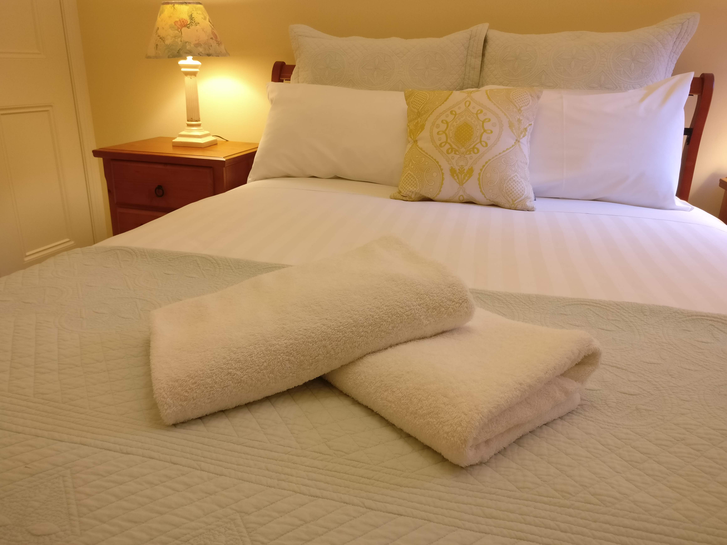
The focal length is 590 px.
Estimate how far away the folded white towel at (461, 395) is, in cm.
83.0
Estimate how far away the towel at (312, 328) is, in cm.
83.5
